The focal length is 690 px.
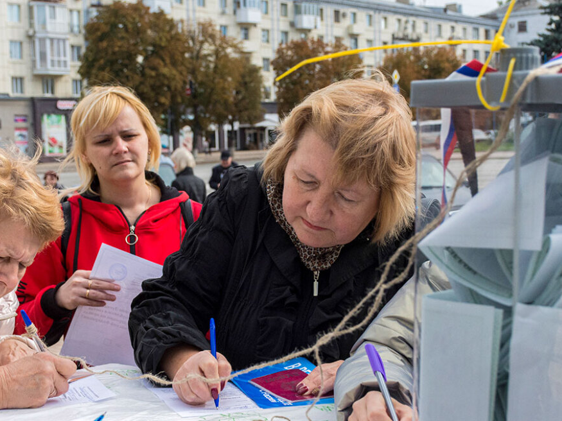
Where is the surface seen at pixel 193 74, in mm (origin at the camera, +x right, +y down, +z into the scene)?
(-4218, -6512, 33143)

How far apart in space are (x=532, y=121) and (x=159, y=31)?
31298mm

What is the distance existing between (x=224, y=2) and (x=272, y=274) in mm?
41819

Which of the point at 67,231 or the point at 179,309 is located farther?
the point at 67,231

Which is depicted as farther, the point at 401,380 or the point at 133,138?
the point at 133,138

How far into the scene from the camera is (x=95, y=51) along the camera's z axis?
30.4 m

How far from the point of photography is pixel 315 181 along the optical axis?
1.60 m

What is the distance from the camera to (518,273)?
2.42 feet

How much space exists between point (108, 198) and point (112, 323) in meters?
0.70

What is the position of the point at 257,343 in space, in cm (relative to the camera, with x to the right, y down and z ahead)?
(-6, 33, 171)

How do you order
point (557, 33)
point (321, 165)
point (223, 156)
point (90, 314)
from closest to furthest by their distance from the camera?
point (321, 165)
point (90, 314)
point (223, 156)
point (557, 33)

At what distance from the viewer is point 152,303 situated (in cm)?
172

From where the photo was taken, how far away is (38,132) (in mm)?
33661

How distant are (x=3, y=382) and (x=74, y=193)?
1.48 m

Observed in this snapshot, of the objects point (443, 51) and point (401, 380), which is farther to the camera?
point (443, 51)

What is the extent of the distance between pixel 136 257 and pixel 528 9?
54.9 m

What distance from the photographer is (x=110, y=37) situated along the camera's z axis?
3017 centimetres

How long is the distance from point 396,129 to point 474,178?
81 cm

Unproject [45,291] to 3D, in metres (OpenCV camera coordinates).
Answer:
(-0.82, 0.28, 2.40)

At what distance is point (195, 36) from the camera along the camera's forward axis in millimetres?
33740

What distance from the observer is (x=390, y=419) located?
1.15 meters

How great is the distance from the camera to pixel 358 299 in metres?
1.71

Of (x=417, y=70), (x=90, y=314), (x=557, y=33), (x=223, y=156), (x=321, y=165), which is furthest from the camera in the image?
(x=417, y=70)
